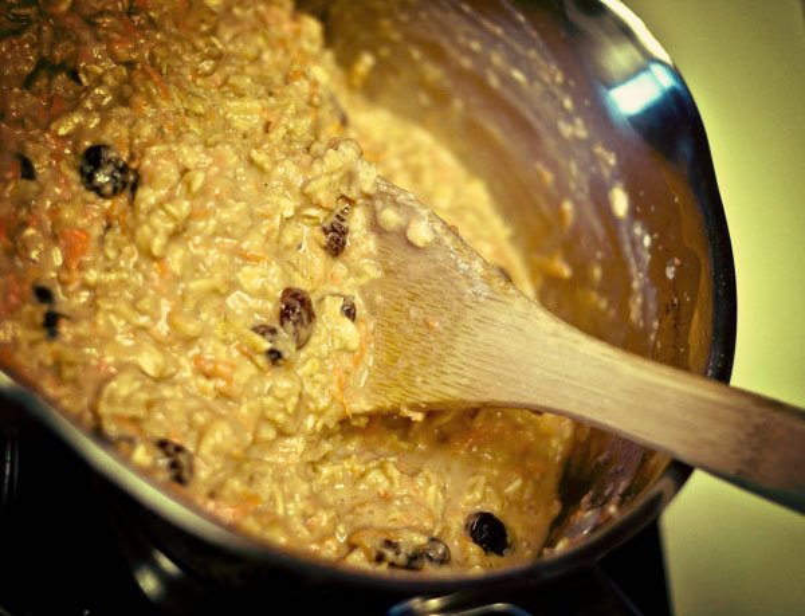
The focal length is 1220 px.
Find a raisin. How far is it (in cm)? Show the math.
Location: (297, 316)
Opposite edges: (291, 287), (302, 345)
Apparent size = sqrt((302 - 291)^2 + (345 - 287)^2) = 59 px
True size ≈ 1.3 cm
Depth = focal length * true size / apparent size = 1220 * 1.3 / 59 = 26.9 cm
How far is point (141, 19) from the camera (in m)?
0.29
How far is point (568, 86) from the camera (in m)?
0.31
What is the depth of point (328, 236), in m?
0.29
